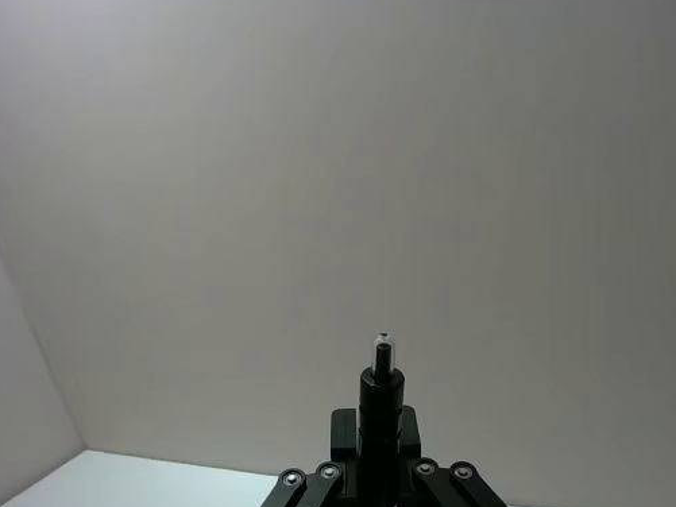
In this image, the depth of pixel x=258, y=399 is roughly 67.9 centimetres.
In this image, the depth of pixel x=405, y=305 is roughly 52.1 centimetres.
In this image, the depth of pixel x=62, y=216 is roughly 75.9 centimetres.
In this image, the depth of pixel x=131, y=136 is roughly 63.5 centimetres.
